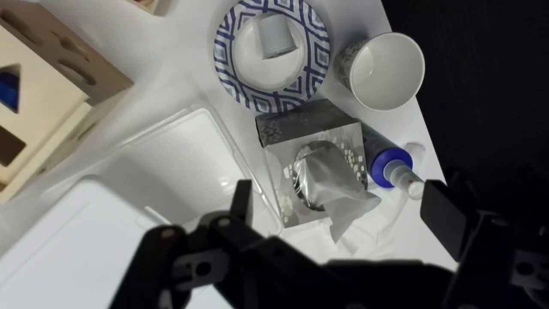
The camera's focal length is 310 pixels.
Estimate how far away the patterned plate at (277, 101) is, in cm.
39.6
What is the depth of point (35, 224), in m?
0.333
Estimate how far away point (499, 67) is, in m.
1.333
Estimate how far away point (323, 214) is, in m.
0.388
